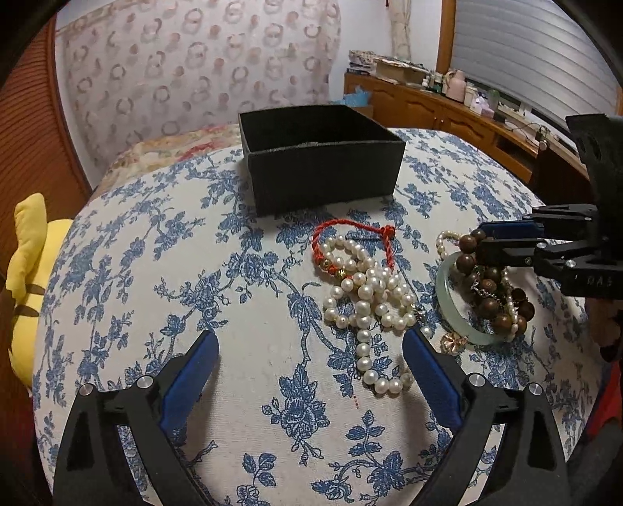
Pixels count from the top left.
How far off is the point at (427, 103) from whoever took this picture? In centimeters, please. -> 115.3 cm
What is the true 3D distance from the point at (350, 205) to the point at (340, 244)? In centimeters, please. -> 5.3 cm
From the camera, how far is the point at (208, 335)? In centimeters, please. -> 10.6 cm
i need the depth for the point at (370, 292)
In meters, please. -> 0.121 m
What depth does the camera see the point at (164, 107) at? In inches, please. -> 51.8 in
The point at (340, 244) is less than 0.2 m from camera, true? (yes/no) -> yes
